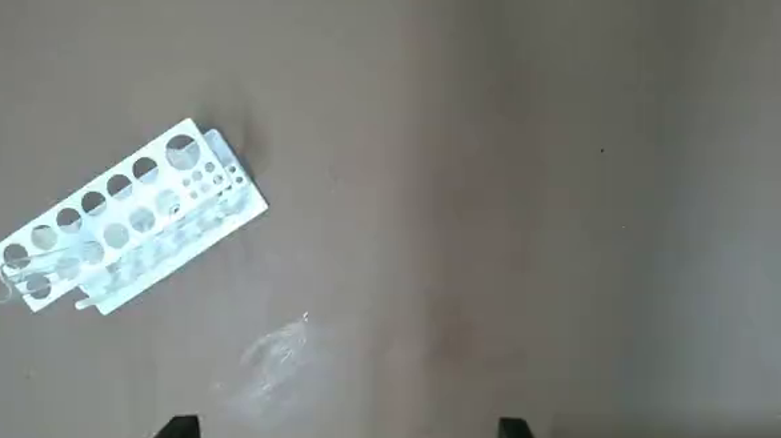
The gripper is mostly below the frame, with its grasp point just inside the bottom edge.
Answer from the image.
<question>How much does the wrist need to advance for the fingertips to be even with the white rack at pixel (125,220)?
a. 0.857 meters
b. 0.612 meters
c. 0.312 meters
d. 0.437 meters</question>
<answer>c.</answer>
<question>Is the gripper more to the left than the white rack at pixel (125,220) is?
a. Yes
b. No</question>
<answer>b.</answer>
